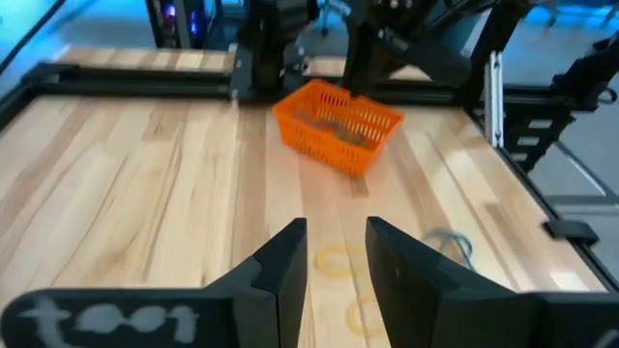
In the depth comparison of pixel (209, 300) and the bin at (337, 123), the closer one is pixel (209, 300).
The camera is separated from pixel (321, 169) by 0.430 m.
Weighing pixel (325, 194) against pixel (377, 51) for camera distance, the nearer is pixel (377, 51).
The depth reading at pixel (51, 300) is 0.035 m.
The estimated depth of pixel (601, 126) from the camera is 2.354 m.
